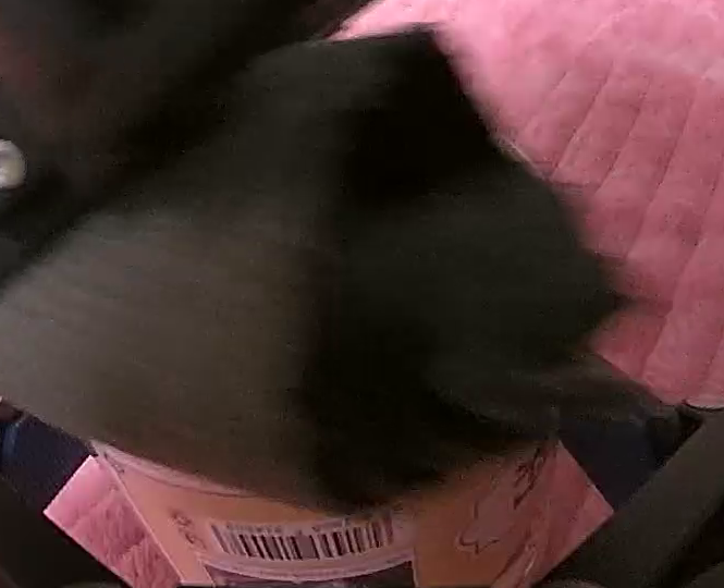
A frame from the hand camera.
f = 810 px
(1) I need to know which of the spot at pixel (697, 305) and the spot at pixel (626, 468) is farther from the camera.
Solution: The spot at pixel (697, 305)
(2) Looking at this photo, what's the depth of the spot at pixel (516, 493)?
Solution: 11.6cm
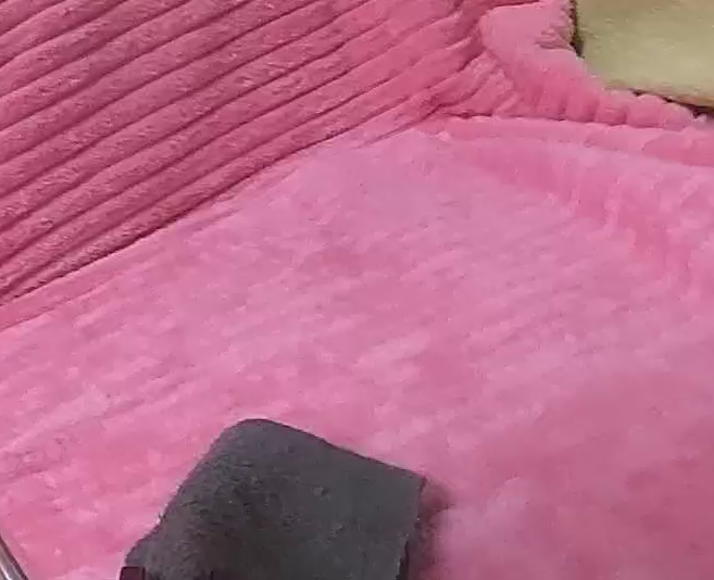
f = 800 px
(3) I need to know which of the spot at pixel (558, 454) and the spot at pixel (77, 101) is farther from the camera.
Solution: The spot at pixel (77, 101)
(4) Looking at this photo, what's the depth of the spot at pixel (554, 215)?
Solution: 39.9cm
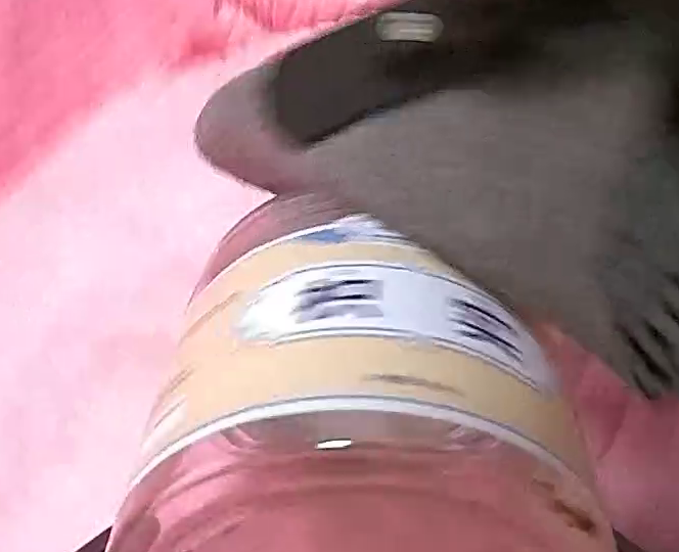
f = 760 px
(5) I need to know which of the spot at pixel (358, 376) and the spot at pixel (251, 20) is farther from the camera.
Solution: The spot at pixel (251, 20)
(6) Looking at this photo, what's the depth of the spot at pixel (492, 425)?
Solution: 9.4cm
